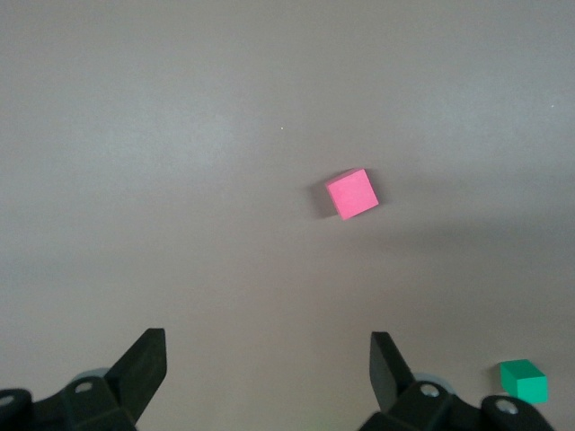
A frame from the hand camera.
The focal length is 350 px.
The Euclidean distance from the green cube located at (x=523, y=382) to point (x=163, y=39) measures 32.2 inches.
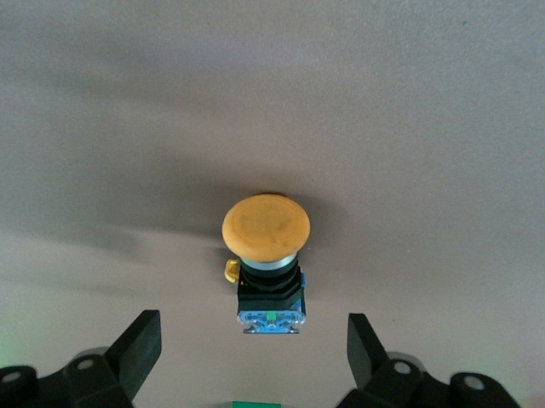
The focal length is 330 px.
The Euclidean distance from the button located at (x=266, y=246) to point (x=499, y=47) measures 4.4 inches.
